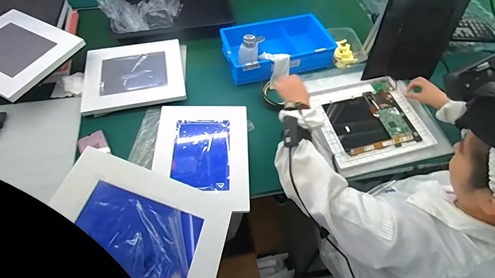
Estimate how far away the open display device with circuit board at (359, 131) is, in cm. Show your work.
Edges: (311, 93), (437, 142)
True size ≈ 40.4 cm
Size in the image = √((437 − 311)² + (142 − 93)²) = 135 px
Focal length ≈ 280 px
Distance from the camera = focal length × true size ÷ size in the image = 280 × 40.4 ÷ 135 = 83.8 cm
